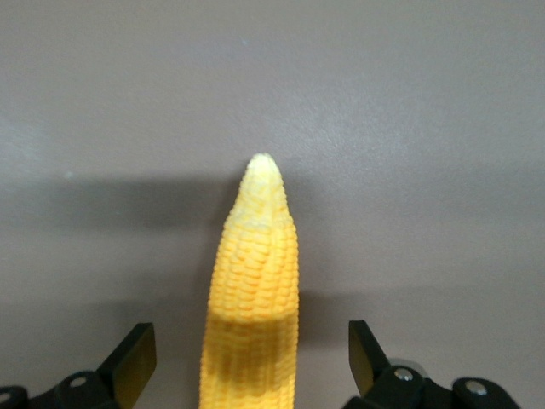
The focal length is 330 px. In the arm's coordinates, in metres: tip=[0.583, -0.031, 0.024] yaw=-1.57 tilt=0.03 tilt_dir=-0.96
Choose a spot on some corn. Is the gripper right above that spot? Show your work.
Corn: pixel (249, 360)
Going straight down, the gripper lands at: (252, 325)
Error right in the picture ≈ -0.001 m
Error up in the picture ≈ -0.003 m
Picture right, in the arm's axes = (cos(yaw), sin(yaw)) = (cos(-1.57), sin(-1.57)) = (0.001, -1.000)
Picture up, in the arm's axes = (-sin(yaw), cos(yaw)) = (1.000, 0.001)
Move = error right × picture right + error up × picture up = -0.001 × (0.001, -1.000) + (-0.003) × (1.000, 0.001) = (-0.003, 0.001) m
Goal = tip + move = (0.583, -0.031) + (-0.003, 0.001) = (0.580, -0.030) m
Length of the move = √((-0.003)² + 0.001²) = 0.003 m
Lined up (within 0.02 m)? 0.003 < 0.02, so yes
